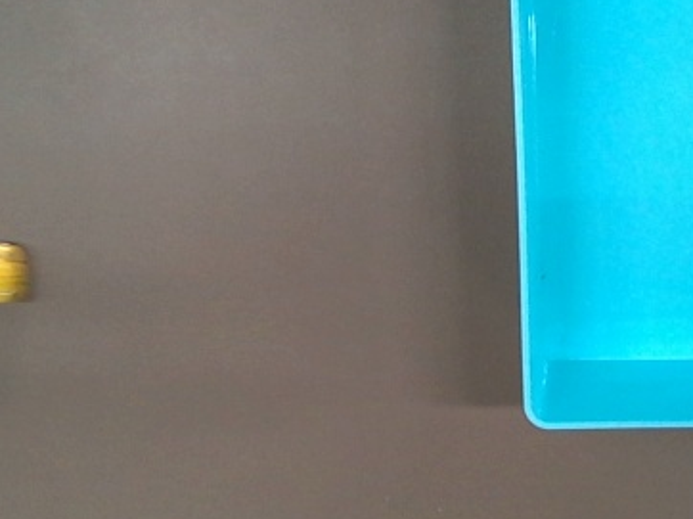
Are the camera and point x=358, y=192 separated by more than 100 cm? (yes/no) no
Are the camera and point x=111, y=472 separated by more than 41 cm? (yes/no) yes
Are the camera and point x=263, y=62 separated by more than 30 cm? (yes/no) yes
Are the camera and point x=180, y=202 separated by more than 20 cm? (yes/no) yes
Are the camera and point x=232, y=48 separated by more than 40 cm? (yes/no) yes
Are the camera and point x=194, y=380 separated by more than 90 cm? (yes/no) no
